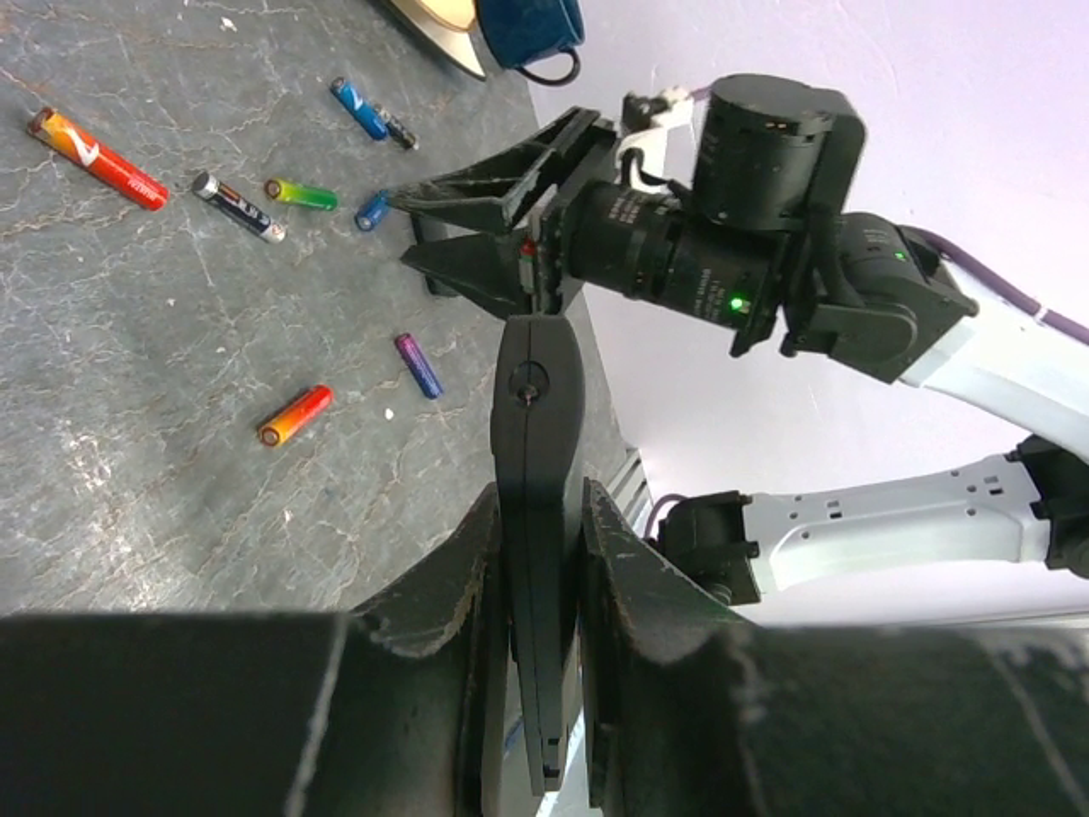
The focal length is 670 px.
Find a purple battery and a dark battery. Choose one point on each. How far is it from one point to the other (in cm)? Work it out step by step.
Purple battery: at (405, 344), depth ≈ 38.7 cm
Dark battery: at (210, 188), depth ≈ 27.0 cm
Difference across the image ≈ 7.6 cm
Depth difference = 38.7 - 27.0 = 11.7 cm
Total distance = √(difference across the image² + depth difference²) = √(7.6² + 11.7²) = 14.0 cm
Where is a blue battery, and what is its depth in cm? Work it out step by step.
Location: (368, 118)
Edge pixels: (335, 79), (385, 137)
Span in pixels = √((385 - 335)² + (137 - 79)²) = 77 px
True span ≈ 4.3 cm
Depth = focal length × true span / span in pixels = 670 × 4.3 / 77 = 37.4 cm
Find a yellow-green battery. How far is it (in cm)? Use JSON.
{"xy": [285, 191], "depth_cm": 31.2}
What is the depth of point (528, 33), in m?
0.650
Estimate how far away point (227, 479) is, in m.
0.257
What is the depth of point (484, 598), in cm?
8.7
